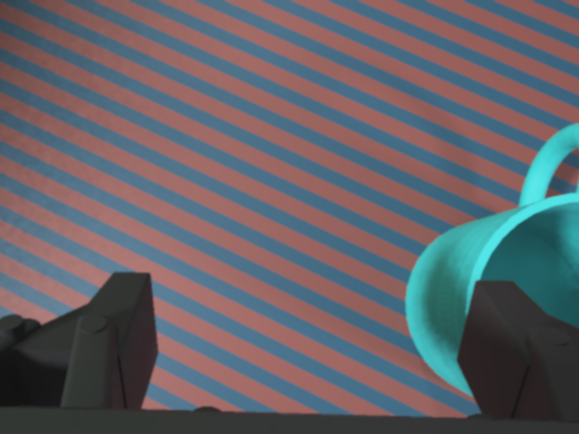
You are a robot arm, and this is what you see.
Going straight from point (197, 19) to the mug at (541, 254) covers 21 centimeters.
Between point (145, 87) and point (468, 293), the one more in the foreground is point (468, 293).
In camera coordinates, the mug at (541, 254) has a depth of 26 centimeters.
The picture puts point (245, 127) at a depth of 26 centimeters.
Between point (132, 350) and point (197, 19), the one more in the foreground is point (132, 350).
